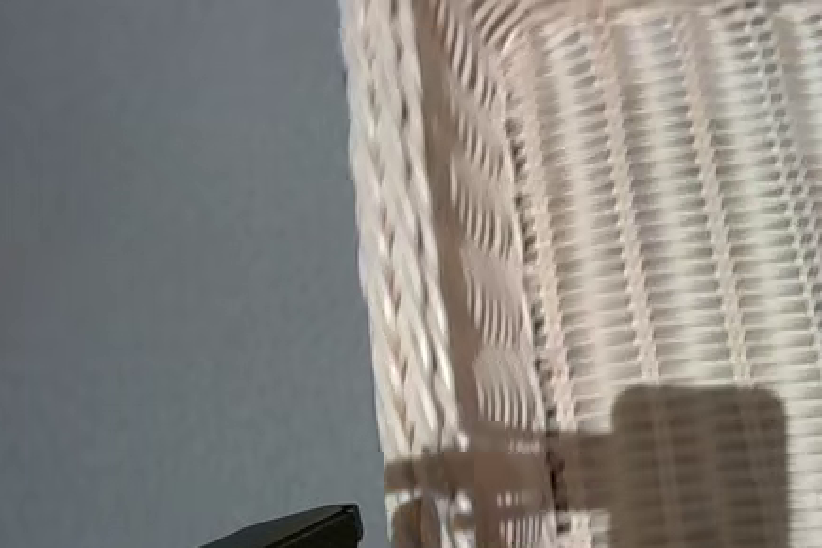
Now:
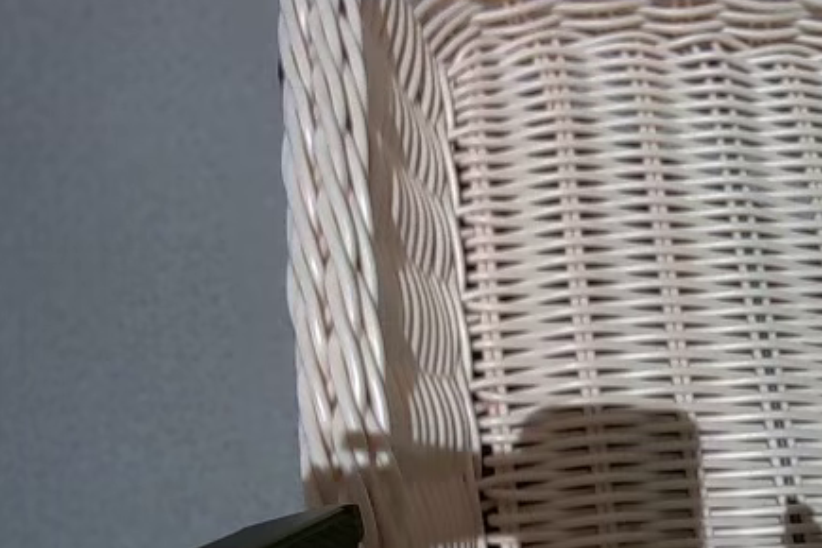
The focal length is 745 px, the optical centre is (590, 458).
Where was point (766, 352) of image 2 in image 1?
[821, 308]
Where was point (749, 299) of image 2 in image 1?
[803, 259]
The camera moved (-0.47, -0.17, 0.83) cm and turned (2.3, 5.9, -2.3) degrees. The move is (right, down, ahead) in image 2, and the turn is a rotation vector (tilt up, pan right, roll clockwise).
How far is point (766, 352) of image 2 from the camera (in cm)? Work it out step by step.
Same point in image 1: (821, 308)
Lens distortion: small
With the camera's turn undone = (821, 308) rotated by (-2.3, -5.9, 2.3) degrees = (743, 350)
Shift in x = 743 - 766 = -23 px
Pixels from centre = 743 - 590 = 153 px
Depth = (focal length * move right - pixels from centre * move ahead) / shift = (745 * (-0.47) - 153 * 0.83) / (-23) = (-350.15 - 126.99) / (-23) = -477.14 / (-23) = 20.7 cm
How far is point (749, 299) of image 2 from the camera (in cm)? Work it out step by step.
Same point in image 1: (803, 259)
Lens distortion: small
With the camera's turn undone = (803, 259) rotated by (-2.3, -5.9, 2.3) degrees = (727, 302)
Shift in x = 727 - 749 = -22 px
Pixels from centre = 727 - 590 = 137 px
Depth = (focal length * move right - pixels from centre * move ahead) / shift = (745 * (-0.47) - 137 * 0.83) / (-22) = (-350.15 - 113.71) / (-22) = -463.86 / (-22) = 21.1 cm
